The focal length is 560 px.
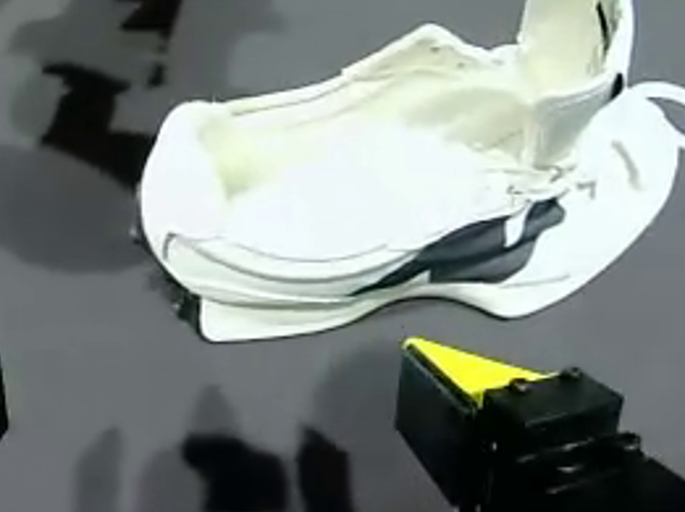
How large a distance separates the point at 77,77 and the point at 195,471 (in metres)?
0.26

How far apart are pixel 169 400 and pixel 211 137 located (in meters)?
0.14

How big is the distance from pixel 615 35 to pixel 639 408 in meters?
0.21

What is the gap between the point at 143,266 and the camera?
11.03 inches

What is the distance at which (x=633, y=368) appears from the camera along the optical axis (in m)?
0.28

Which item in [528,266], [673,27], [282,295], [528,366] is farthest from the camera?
[673,27]

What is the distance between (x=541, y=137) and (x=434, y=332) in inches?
5.06

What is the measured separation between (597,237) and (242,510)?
0.694 ft

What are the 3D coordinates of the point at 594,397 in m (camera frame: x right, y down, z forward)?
(0.044, 0.025, 0.086)

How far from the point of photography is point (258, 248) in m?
0.20

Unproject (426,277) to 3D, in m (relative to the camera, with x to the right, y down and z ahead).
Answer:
(0.038, 0.010, 0.251)

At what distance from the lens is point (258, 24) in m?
0.34

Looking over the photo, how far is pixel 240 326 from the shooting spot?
262mm

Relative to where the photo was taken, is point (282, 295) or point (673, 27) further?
point (673, 27)

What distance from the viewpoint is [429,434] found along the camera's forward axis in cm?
11.4

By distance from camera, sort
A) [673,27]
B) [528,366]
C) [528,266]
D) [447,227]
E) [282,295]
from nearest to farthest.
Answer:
[447,227], [282,295], [528,266], [528,366], [673,27]

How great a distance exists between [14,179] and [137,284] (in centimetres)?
10.8

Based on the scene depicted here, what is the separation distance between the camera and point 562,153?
0.653ft

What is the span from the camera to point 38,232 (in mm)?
281

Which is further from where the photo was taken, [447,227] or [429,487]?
[429,487]

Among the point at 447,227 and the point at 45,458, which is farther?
the point at 45,458

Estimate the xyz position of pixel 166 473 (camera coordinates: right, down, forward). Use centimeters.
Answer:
(-7.8, 10.8, 24.6)

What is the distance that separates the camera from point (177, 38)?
335 millimetres
